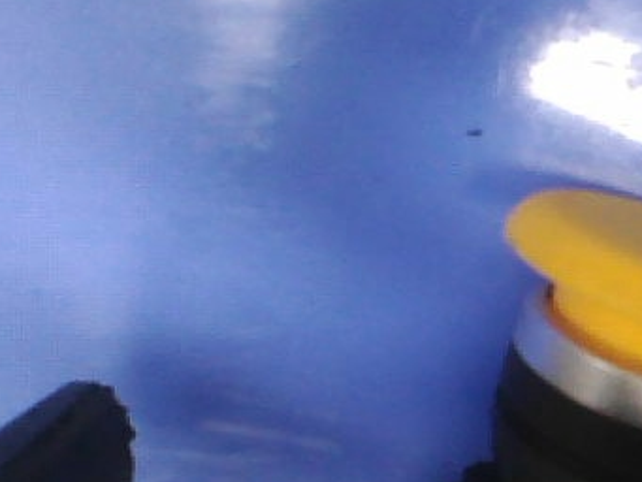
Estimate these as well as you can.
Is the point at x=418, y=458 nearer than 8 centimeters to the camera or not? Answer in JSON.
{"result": false}
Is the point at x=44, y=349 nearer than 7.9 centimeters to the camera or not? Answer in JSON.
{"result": false}
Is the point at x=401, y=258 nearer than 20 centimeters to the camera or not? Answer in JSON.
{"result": true}
